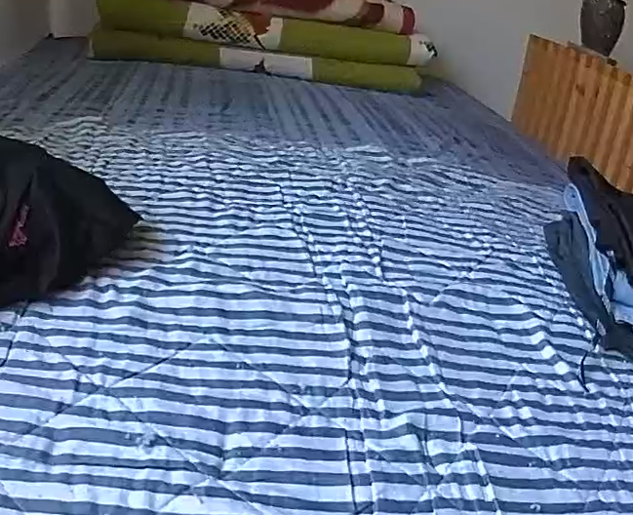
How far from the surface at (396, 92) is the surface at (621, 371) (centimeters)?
Approx. 124.3 centimeters.
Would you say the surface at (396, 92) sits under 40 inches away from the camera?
No.
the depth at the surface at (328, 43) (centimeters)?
Approx. 159.1 centimeters.
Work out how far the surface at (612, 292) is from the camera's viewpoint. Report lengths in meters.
Approx. 0.571 meters.
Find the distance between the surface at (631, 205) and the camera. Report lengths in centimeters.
Approx. 59.5 centimeters.
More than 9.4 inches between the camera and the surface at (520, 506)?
Yes.
